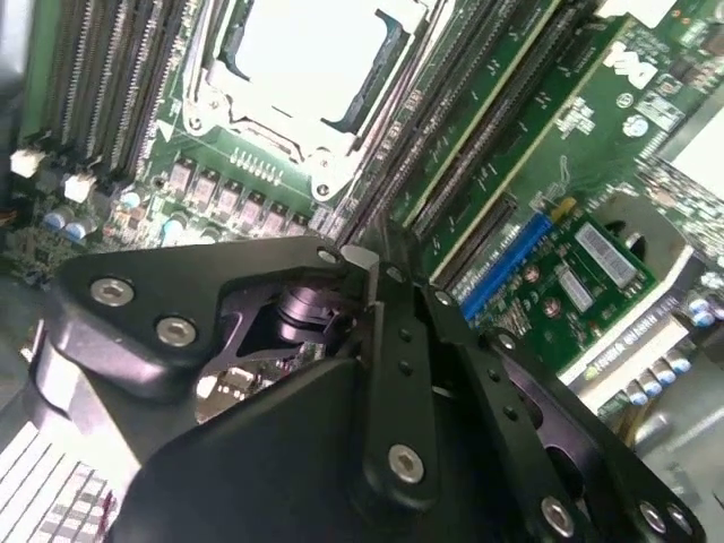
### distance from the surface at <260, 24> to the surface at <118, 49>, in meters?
0.055 meters

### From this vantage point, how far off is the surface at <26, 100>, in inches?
6.7 inches

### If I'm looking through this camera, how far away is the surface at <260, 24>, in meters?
0.150 meters

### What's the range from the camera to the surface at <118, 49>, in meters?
0.161 meters

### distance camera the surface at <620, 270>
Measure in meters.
0.138 meters

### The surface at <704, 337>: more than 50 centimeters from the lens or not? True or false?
false

